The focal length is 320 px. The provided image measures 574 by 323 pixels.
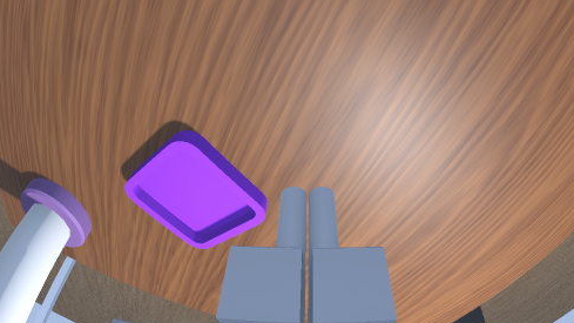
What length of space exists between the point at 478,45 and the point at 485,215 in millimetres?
165

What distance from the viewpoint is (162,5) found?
163mm

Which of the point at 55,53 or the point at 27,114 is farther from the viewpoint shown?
the point at 27,114

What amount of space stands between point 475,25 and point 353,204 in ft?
0.531

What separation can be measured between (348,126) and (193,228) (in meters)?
0.168

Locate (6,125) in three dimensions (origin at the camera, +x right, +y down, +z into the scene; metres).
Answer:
(-0.275, -0.033, 0.224)

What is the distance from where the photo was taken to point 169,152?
0.212 meters

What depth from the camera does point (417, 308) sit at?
0.363 meters

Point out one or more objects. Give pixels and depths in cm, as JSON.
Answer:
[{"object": "tray", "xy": [196, 192], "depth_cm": 24.9}]

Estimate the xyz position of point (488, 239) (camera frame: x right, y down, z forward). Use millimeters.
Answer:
(206, 81, 273)

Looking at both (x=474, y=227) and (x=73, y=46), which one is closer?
(x=73, y=46)

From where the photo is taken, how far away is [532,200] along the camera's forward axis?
0.239 meters

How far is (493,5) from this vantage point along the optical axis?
0.480 ft

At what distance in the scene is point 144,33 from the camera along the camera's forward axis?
174 millimetres

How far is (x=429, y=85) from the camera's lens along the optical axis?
0.603 ft

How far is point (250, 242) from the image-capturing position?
0.946 ft

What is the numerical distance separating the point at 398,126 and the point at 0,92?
0.339 meters

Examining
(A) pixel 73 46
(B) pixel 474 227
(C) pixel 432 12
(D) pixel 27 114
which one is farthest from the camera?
(B) pixel 474 227
